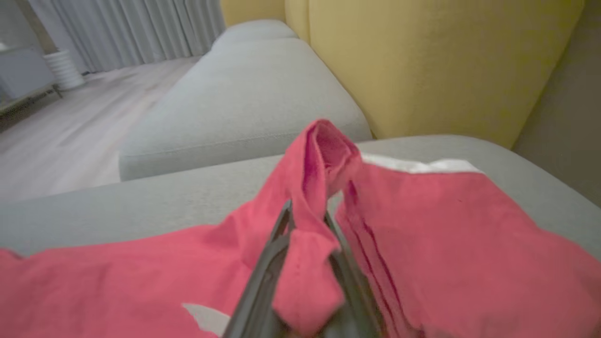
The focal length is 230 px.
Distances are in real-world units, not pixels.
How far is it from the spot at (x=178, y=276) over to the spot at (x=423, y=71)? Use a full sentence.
The vector from the spot at (x=178, y=276) to the spot at (x=423, y=71) has a length of 46.7 centimeters.

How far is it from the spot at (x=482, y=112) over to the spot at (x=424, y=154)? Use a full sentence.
The vector from the spot at (x=482, y=112) to the spot at (x=424, y=154) has a length of 23.3 centimeters.

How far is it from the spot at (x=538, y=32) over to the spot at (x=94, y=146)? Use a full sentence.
The vector from the spot at (x=538, y=32) to the spot at (x=94, y=146) has a length of 177.6 centimeters.

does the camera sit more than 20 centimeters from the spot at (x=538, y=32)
yep

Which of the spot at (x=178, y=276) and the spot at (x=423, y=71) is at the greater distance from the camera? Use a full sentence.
Ranking the spot at (x=178, y=276) and the spot at (x=423, y=71) by depth, the farther comes out as the spot at (x=423, y=71).

